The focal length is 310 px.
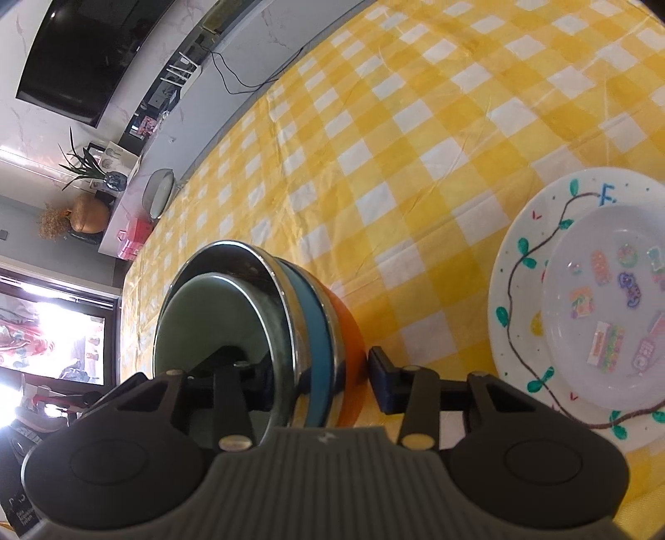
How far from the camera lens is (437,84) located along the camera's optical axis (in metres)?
0.22

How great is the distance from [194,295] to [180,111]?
1709 mm

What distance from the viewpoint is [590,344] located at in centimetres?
10.9

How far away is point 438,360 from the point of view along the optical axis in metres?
0.18

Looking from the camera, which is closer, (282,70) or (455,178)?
(455,178)

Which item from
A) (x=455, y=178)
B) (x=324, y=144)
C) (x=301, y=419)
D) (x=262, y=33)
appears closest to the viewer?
(x=301, y=419)

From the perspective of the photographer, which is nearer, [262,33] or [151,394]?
[151,394]

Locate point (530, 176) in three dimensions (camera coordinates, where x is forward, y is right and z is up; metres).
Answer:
(0.160, 0.129, 0.066)

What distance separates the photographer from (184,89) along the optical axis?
52.73 inches

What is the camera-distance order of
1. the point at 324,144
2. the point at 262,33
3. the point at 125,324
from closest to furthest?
1. the point at 324,144
2. the point at 125,324
3. the point at 262,33

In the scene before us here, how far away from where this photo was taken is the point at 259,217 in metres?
0.33

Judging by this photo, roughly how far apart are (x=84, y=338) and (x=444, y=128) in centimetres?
318.9

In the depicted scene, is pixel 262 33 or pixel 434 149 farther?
pixel 262 33

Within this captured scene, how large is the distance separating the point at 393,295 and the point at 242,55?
5.176ft

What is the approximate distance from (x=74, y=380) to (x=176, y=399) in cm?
317.5

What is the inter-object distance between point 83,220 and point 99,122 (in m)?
0.78

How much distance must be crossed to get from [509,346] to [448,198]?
0.11 m

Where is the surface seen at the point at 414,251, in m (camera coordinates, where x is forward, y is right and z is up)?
(0.206, 0.059, 0.019)

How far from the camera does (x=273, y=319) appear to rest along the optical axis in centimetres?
11.9

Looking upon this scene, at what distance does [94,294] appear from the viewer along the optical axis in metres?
2.21

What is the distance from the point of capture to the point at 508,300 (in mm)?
143

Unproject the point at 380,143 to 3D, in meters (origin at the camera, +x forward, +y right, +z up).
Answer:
(0.247, 0.046, 0.117)

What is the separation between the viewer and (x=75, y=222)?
177.8 cm
